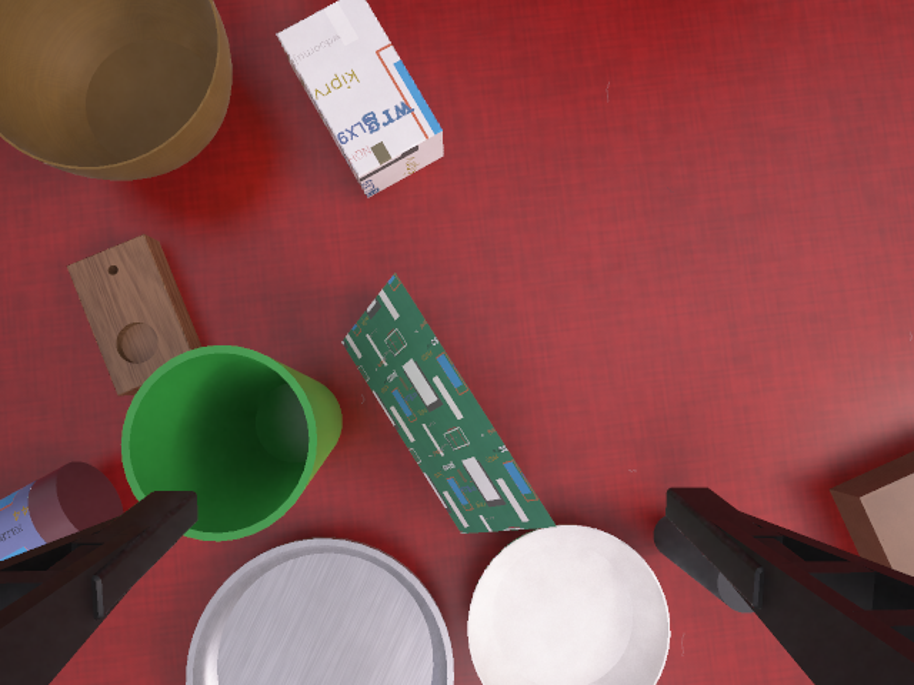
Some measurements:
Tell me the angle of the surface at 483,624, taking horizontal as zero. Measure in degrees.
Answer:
Approximately 40 degrees
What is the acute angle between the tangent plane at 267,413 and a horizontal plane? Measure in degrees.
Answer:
Approximately 0 degrees
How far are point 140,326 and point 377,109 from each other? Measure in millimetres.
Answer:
Approximately 175 mm
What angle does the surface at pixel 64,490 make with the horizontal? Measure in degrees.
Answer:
Approximately 90 degrees
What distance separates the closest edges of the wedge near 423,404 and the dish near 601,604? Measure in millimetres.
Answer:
Approximately 14 mm
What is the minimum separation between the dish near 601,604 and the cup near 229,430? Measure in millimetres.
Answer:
Approximately 102 mm
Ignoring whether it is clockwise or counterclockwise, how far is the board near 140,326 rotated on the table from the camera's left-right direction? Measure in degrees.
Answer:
Approximately 67 degrees
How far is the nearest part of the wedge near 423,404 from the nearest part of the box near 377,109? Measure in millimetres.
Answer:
Approximately 64 mm
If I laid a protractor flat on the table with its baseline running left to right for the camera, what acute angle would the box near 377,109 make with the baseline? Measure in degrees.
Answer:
Approximately 60 degrees
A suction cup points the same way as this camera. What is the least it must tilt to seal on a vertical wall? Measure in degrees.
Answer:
Approximately 86 degrees
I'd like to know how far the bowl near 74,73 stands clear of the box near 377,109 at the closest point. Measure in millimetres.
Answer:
Approximately 25 mm
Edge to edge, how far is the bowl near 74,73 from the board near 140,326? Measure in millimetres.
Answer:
Approximately 29 mm
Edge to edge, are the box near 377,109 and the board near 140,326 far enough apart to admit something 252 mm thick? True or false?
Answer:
False
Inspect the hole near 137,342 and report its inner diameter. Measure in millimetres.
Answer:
Approximately 22 mm
